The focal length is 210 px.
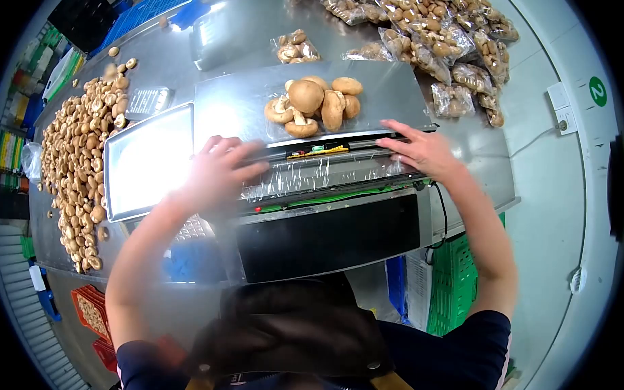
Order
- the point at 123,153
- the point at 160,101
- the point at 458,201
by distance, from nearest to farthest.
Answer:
the point at 458,201
the point at 123,153
the point at 160,101

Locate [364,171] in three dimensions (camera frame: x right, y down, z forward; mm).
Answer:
(92, -41, 363)

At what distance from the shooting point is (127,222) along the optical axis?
40.1 centimetres

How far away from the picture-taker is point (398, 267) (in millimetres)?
1085

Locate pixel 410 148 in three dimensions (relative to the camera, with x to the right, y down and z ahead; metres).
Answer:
(0.167, -0.076, 0.320)

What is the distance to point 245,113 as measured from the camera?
0.35 meters

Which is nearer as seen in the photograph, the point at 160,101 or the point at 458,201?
the point at 458,201

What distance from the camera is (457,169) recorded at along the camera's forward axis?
0.29 meters

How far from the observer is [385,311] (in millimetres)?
1294

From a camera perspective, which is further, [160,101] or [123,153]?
[160,101]

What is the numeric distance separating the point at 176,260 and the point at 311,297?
379mm

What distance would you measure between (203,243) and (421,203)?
52.4cm

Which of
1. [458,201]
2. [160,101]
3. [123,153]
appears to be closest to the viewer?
[458,201]

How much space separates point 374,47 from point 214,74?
0.50m

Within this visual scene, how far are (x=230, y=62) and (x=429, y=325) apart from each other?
1.34 metres

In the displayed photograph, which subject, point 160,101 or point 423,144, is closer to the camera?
point 423,144

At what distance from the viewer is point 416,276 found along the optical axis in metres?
0.92

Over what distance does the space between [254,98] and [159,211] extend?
0.26 metres

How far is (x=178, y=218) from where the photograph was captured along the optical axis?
0.851ft

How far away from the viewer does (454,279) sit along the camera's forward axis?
0.61 metres

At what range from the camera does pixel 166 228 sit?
252mm

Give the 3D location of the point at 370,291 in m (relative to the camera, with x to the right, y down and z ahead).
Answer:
(0.402, 0.653, 1.276)

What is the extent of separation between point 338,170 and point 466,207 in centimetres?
23.9
